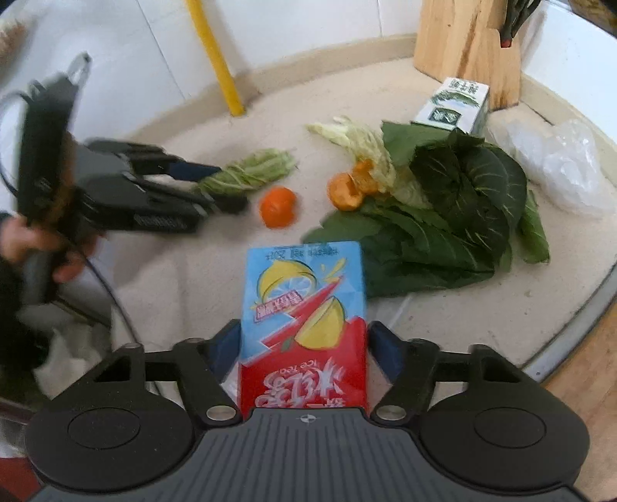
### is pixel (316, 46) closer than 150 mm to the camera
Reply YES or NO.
NO

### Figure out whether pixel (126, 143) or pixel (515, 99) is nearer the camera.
Looks like pixel (126, 143).

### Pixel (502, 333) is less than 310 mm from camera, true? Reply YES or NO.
YES

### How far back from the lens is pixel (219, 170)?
Maybe 252 mm.

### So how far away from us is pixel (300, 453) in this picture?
45 mm or so.

